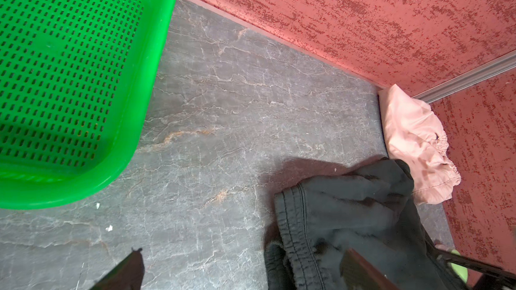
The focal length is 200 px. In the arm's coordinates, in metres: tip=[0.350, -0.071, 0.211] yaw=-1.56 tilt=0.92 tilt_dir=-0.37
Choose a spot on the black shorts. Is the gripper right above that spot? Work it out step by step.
Black shorts: pixel (344, 216)
Where the gripper would land: (173, 241)
Offset right in the image ≈ 0.268 m
Offset up in the image ≈ 0.030 m
Image right, in the arm's axes = (cos(yaw), sin(yaw)) = (cos(-1.56), sin(-1.56)) = (0.011, -1.000)
Image up, in the arm's axes = (-sin(yaw), cos(yaw)) = (1.000, 0.011)
Move = offset right * image right + offset up * image up = 0.268 * (0.011, -1.000) + 0.030 * (1.000, 0.011) = (0.033, -0.268) m
Target = tip + move = (0.350, -0.071) + (0.033, -0.268) = (0.383, -0.339) m
Distance to move = sqrt(0.033^2 + (-0.268)^2) = 0.270 m
Lined up (within 0.02 m)? 0.270 >= 0.02, so no
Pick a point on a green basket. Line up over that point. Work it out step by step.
Green basket: pixel (38, 77)
Where the gripper would land: (173, 241)
Offset right in the image ≈ -0.180 m
Offset up in the image ≈ 0.178 m
Image right, in the arm's axes = (cos(yaw), sin(yaw)) = (cos(-1.56), sin(-1.56)) = (0.011, -1.000)
Image up, in the arm's axes = (-sin(yaw), cos(yaw)) = (1.000, 0.011)
Move = offset right * image right + offset up * image up = -0.180 * (0.011, -1.000) + 0.178 * (1.000, 0.011) = (0.176, 0.182) m
Target = tip + move = (0.350, -0.071) + (0.176, 0.182) = (0.526, 0.111) m
Distance to move = sqrt(0.176^2 + 0.182^2) = 0.253 m
Lined up already (within 0.02 m)? 0.253 >= 0.02, so no
